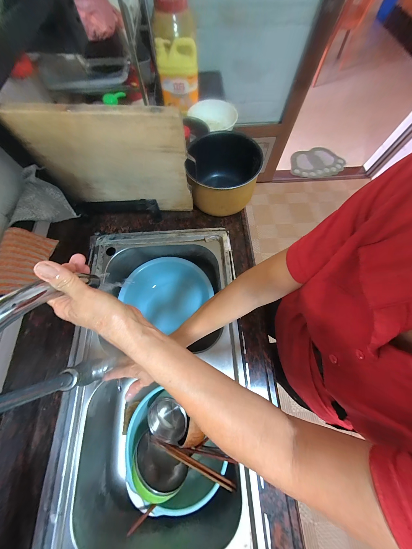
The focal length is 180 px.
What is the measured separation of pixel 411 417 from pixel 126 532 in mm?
627

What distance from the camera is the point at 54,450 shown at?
407mm

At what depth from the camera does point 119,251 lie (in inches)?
23.57

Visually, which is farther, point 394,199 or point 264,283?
point 264,283

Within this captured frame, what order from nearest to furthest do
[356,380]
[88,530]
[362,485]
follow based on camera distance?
1. [362,485]
2. [356,380]
3. [88,530]

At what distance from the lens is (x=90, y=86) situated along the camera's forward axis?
1.762 ft

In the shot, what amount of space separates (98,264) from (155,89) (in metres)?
0.87

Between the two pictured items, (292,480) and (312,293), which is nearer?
(292,480)

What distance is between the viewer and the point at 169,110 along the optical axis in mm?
313

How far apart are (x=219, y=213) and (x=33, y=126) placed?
47.1 cm

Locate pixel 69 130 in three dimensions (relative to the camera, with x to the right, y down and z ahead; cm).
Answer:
(-26.8, -28.3, 35.3)

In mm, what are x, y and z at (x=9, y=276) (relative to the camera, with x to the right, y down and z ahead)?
(-377, 5, 346)

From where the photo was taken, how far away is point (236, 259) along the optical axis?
568 mm

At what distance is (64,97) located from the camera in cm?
54.9

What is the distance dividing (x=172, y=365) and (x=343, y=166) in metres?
2.71

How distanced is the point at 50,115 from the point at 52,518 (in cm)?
78.5

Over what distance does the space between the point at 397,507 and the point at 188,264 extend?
23.45 inches

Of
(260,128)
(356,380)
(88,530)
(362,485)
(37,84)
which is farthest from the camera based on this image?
(260,128)

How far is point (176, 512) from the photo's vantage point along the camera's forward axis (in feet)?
1.42

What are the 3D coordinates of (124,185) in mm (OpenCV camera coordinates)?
(-225, -243, 495)

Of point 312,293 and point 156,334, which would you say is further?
point 312,293

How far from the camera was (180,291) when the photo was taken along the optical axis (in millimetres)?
734

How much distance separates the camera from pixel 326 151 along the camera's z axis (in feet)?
6.80
